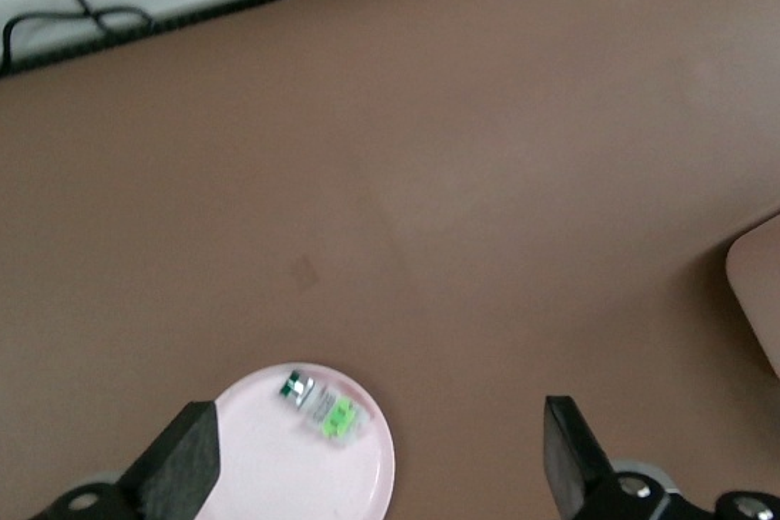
From the fingertips, the distance to the white plate at 288,483 comes to 40.1 cm.
